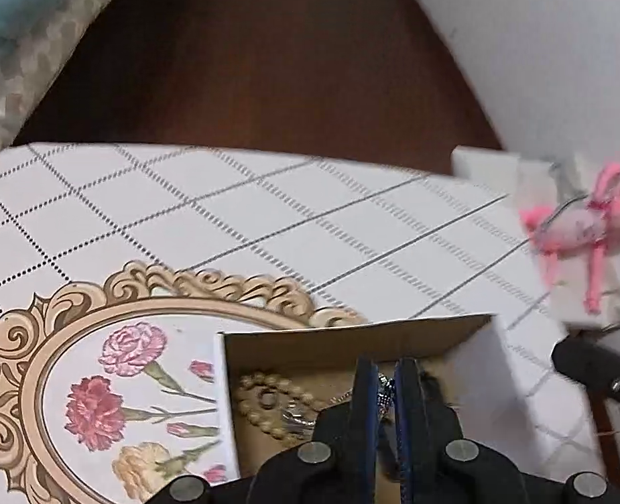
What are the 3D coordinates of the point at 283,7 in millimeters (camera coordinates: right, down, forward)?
(-150, -1006, 1487)

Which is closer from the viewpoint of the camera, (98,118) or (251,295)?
(251,295)

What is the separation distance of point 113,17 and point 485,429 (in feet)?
5.365

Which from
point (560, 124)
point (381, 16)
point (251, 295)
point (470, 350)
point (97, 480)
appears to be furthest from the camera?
point (381, 16)

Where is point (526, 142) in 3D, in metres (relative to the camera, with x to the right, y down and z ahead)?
(0.606, -0.321, 1.027)

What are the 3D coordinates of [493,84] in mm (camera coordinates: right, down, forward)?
(582, -562, 1174)

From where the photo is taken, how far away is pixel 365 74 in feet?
4.333

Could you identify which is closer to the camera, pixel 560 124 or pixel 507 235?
pixel 507 235

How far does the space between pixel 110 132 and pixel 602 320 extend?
4.045 feet

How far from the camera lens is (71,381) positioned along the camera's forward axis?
235 millimetres

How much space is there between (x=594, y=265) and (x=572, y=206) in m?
0.136

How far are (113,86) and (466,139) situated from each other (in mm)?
1121

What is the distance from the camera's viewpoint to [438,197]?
40.1cm

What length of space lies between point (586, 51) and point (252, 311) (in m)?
1.023

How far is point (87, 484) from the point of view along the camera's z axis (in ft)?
0.662

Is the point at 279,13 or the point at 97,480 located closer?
the point at 97,480

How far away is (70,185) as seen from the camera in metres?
0.314

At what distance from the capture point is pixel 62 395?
0.750 ft

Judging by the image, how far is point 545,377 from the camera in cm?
31.0

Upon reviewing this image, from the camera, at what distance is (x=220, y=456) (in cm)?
23.4

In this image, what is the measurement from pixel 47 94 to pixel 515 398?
1282 millimetres

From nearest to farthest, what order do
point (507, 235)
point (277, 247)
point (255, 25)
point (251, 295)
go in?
point (251, 295) → point (277, 247) → point (507, 235) → point (255, 25)

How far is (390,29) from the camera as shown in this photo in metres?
1.591
